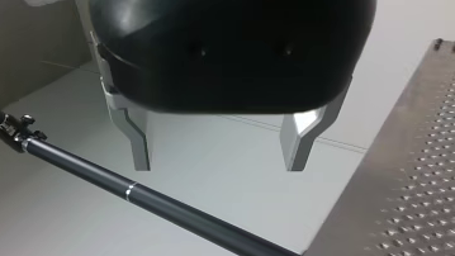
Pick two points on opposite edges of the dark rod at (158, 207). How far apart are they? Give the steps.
True span ≈ 2.9 cm
Opposite edges: (156, 215), (164, 195)
Span in the image = √((164 - 156)² + (215 - 195)²) = 22 px
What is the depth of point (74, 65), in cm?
257.0
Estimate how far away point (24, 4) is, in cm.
218.7
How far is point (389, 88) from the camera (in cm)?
138.6
